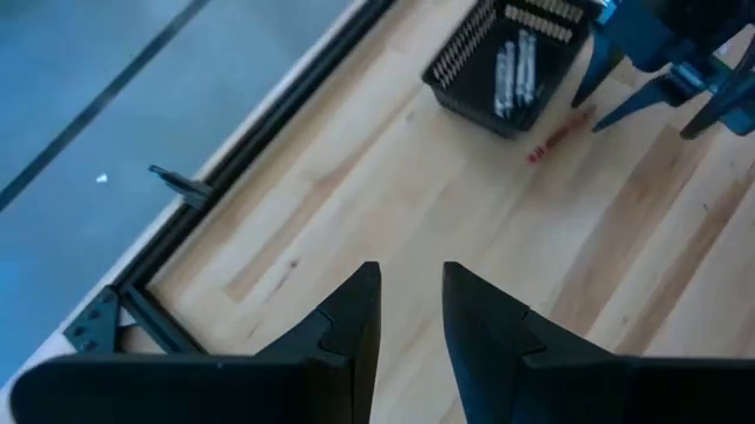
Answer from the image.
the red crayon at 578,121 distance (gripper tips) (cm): 35.3
